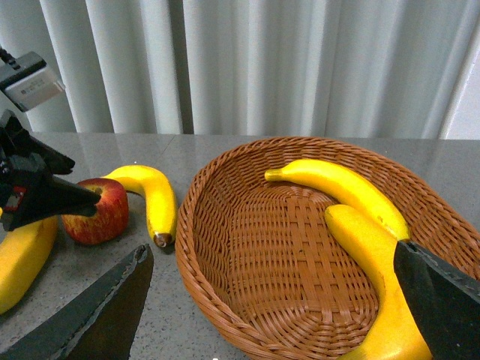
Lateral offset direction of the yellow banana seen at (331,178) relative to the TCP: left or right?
Right, that's it.
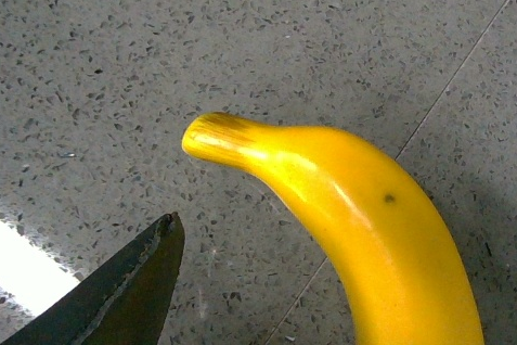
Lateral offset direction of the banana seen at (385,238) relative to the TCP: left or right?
Right, that's it.
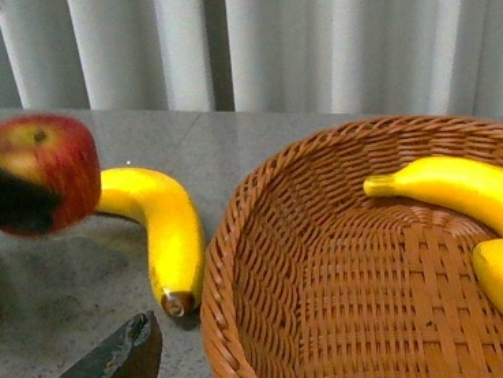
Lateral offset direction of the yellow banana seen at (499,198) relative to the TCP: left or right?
Right, that's it.
